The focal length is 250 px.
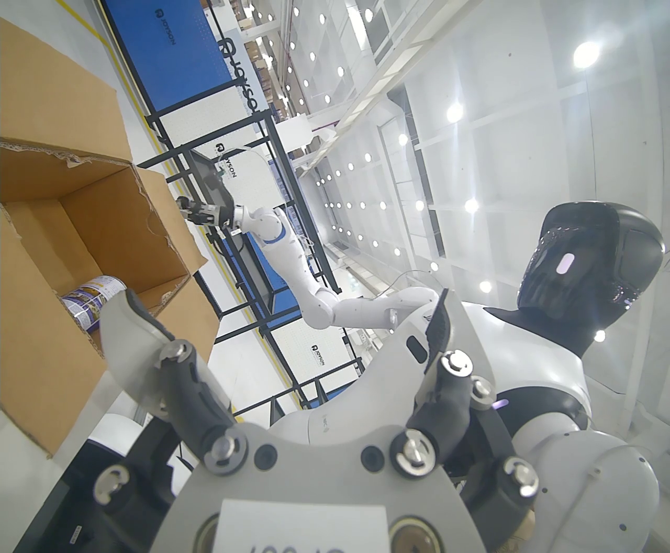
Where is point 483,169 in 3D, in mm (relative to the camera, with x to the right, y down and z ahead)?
(3128, -2126, 4626)

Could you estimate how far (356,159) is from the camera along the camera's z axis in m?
6.845

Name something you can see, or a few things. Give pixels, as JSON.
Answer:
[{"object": "can", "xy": [94, 301]}]

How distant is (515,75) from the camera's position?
3818 millimetres

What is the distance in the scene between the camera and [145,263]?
0.486 m

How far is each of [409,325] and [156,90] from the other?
3510 mm

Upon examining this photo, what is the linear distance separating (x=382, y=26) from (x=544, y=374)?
22.935 ft

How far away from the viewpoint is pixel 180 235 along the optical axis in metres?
0.536

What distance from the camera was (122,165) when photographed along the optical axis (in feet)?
1.349

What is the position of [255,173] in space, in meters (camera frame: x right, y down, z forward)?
(-0.771, -1.294, 2.978)

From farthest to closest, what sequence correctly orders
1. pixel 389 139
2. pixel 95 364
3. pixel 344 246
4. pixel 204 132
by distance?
pixel 344 246
pixel 389 139
pixel 204 132
pixel 95 364

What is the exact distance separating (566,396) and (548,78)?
587.7cm

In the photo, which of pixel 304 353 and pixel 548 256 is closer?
pixel 548 256

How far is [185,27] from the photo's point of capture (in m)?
2.384

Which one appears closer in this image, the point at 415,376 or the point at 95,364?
the point at 95,364

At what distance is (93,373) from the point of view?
21.1 centimetres

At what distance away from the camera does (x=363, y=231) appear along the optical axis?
24.624 feet

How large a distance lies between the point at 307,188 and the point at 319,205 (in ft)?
1.906
